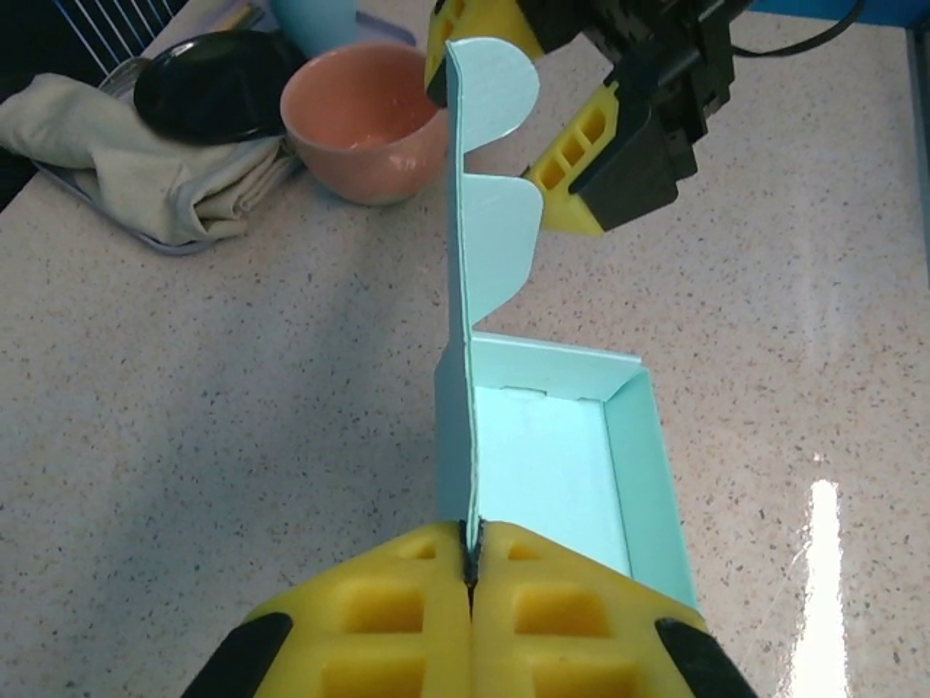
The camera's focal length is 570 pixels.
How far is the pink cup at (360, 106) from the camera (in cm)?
42.0
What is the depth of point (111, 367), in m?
0.387
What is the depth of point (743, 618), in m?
0.290
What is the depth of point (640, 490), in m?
0.269
